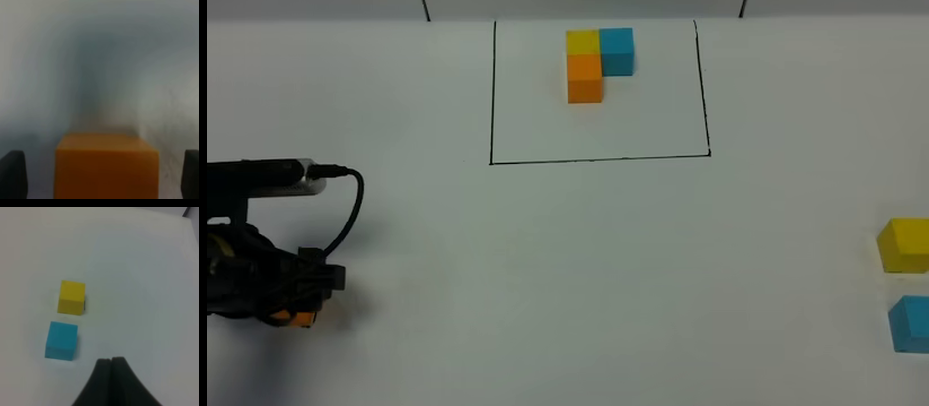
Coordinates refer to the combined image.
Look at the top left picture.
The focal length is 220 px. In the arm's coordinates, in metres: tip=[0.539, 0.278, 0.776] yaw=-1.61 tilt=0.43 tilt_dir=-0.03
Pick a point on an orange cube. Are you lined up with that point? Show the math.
Orange cube: at (107, 166)
Where the gripper would land: (107, 156)
Offset right in the image ≈ -0.002 m
Offset up in the image ≈ 0.000 m
Image right, in the arm's axes = (cos(yaw), sin(yaw)) = (cos(-1.61), sin(-1.61)) = (-0.039, -0.999)
Image up, in the arm's axes = (-sin(yaw), cos(yaw)) = (0.999, -0.039)
Move = offset right × image right + offset up × image up = -0.002 × (-0.039, -0.999) + 0.000 × (0.999, -0.039) = (0.000, 0.002) m
New position = tip + move = (0.539, 0.278) + (0.000, 0.002) = (0.539, 0.280) m
Length of the move = √(0.000² + 0.002²) = 0.002 m
Lined up (within 0.02 m)? 0.002 < 0.02, so yes
